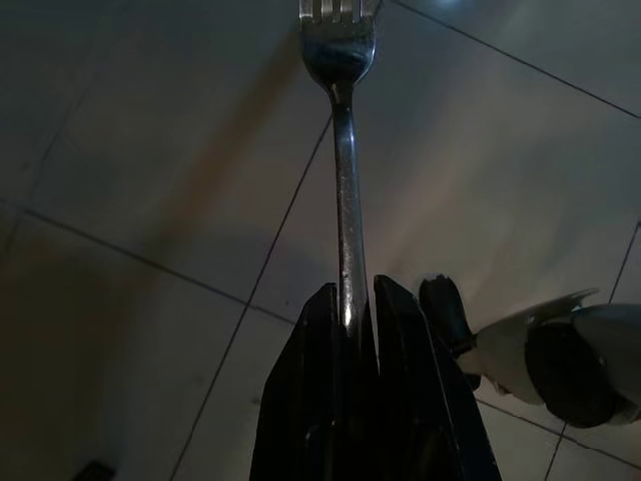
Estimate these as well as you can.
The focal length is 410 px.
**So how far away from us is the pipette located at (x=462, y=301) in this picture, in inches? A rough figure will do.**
can't see any pipette

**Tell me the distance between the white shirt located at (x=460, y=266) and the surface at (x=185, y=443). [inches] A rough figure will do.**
white shirt not found

**I want to know how far the surface at (x=335, y=24) is from the surface at (x=224, y=311). [inches] A rough figure will do.**
22 in

**Give a pixel on the silver fork, and its distance along the optical axis in inches.**
(x=340, y=150), 5 in

